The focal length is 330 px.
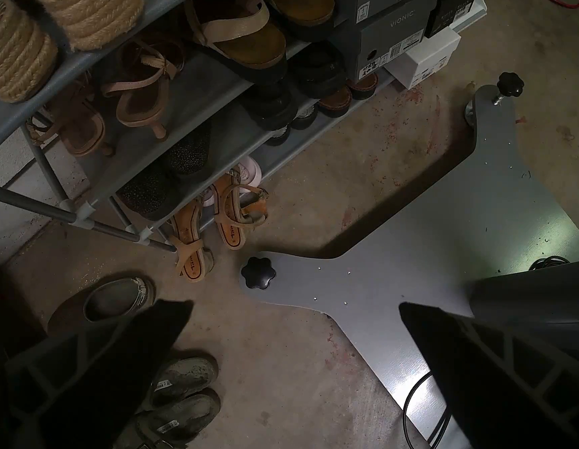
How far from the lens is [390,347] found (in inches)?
23.27

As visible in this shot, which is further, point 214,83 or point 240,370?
point 240,370

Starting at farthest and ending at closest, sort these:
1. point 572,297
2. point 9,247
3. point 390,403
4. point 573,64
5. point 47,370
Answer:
point 573,64, point 9,247, point 390,403, point 572,297, point 47,370

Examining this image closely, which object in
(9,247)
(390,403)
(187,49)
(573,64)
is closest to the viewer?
(187,49)

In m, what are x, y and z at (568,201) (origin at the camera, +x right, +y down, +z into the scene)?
(0.677, -0.056, 0.700)

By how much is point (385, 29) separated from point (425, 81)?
0.39m

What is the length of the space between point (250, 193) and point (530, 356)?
2.193 feet

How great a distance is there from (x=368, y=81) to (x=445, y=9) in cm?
22.8

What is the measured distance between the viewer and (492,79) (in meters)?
0.79

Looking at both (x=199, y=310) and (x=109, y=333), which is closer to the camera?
(x=109, y=333)

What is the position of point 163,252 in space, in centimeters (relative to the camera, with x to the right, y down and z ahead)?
(-29.1, 6.5, 74.6)

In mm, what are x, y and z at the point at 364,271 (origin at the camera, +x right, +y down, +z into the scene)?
(145, 92, 624)

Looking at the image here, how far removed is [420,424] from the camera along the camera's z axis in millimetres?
554

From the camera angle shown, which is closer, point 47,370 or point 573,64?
point 47,370

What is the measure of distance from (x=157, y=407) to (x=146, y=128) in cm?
54.0

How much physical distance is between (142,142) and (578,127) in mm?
1024

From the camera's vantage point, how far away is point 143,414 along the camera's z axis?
0.61 m

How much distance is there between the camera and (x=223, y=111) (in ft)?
1.86

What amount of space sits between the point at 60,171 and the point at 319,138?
1.960ft

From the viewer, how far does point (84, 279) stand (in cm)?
74.1

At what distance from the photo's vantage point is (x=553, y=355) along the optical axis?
0.06 metres

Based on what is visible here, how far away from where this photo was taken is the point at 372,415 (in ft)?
2.12

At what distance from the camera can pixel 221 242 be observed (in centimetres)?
74.4
